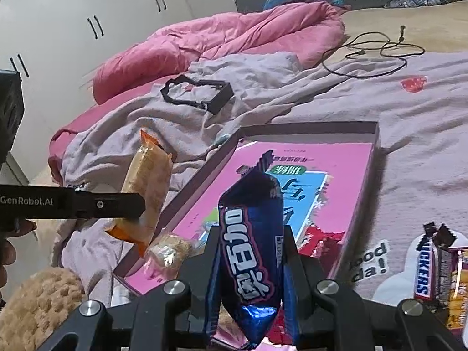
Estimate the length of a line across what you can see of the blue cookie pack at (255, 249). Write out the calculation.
Actual size ≈ 2.1 cm
Edges: (221, 251), (282, 249)
Apparent size = √((282 - 221)² + (251 - 249)²) = 61 px
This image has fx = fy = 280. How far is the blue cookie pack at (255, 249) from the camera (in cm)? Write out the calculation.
Depth = focal length × actual size / apparent size = 280 × 2.1 / 61 = 9.6 cm
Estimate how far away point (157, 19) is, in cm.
245.8
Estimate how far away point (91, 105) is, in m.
2.029
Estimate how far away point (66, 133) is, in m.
0.500
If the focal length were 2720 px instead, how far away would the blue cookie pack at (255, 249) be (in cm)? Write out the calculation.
Depth = focal length × actual size / apparent size = 2720 × 2.1 / 61 = 93.6 cm
